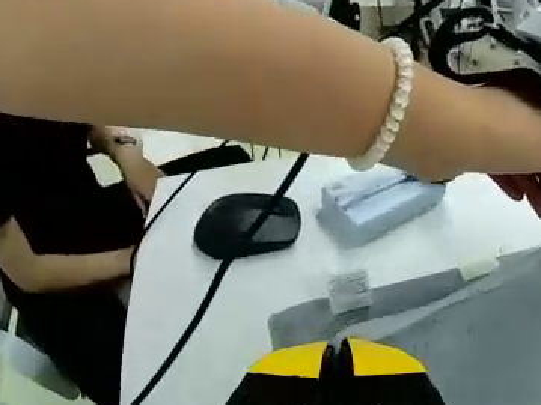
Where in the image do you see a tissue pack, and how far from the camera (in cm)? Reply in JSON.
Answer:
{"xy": [379, 202], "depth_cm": 26.5}

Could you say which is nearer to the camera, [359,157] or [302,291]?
[359,157]

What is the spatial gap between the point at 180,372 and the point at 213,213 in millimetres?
141

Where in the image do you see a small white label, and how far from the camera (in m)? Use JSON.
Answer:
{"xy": [350, 289], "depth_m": 0.209}

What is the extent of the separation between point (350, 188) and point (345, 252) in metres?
0.06

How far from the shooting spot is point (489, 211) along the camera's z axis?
268 millimetres

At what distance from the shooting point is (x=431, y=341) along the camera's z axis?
0.375ft

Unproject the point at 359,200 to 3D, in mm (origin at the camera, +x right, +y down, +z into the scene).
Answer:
(77, -1, 269)

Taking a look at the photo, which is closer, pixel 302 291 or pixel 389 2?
pixel 302 291

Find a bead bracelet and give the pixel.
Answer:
(394, 104)

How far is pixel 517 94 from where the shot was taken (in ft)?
0.35

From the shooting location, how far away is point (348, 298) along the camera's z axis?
21.4 centimetres

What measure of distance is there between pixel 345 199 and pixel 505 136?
176mm

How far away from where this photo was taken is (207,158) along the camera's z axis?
26.39 inches

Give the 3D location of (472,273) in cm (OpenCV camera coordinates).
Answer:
(16.8, 6.2, 22.6)

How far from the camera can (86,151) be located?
0.57 meters

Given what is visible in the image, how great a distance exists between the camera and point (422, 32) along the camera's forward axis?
1.58m

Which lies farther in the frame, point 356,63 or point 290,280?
point 290,280

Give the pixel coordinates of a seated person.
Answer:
(24, 210)

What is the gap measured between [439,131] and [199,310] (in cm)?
21.4

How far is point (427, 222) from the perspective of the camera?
275 mm
